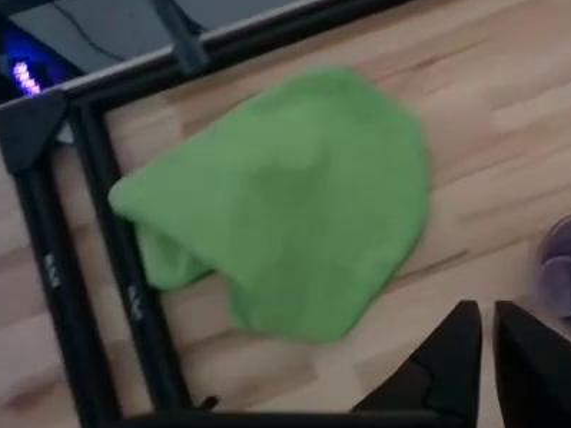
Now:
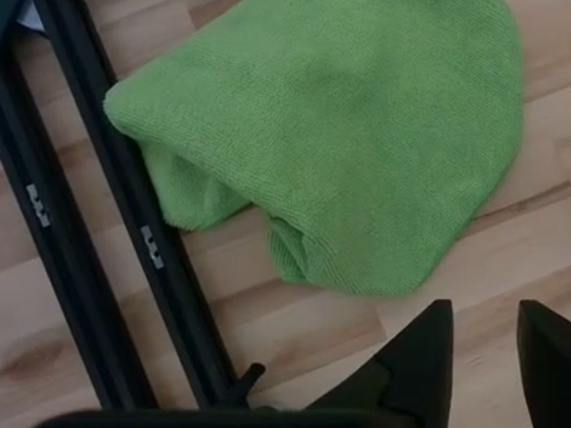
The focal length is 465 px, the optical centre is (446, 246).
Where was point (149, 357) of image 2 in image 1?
[125, 393]
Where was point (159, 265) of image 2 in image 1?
[140, 317]
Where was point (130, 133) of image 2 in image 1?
[127, 216]
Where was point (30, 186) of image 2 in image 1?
[48, 256]
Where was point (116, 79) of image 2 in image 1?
[121, 176]
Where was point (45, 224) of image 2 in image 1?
[55, 285]
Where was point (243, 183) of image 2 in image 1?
[208, 253]
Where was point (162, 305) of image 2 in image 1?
[139, 348]
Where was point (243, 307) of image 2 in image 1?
[204, 351]
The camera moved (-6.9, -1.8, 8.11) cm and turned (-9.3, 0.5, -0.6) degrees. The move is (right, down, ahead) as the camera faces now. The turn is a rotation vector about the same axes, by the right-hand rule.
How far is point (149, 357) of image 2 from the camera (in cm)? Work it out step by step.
Same point in image 1: (125, 393)
Lens distortion: small
Without the rotation = (125, 393) rotated by (9.3, -0.5, 0.6) degrees = (130, 311)
Shift in y = 311 - 357 = -46 px
Pixels from centre = 311 - 246 = 65 px
Depth = (focal length × move down - pixels from centre × move ahead) / shift = (465 × (-1.8) - 65 × 8.11) / (-46) = (-837 - 527.15) / (-46) = -1364.15 / (-46) = 29.7 cm
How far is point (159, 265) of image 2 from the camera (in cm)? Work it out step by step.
Same point in image 1: (140, 317)
Lens distortion: small
Without the rotation = (140, 317) rotated by (9.3, -0.5, 0.6) degrees = (137, 238)
Shift in y = 238 - 265 = -27 px
Pixels from centre = 238 - 246 = -8 px
Depth = (focal length × move down - pixels from centre × move ahead) / shift = (465 × (-1.8) - (-8) × 8.11) / (-27) = (-837 - (-64.88)) / (-27) = -772.12 / (-27) = 28.6 cm
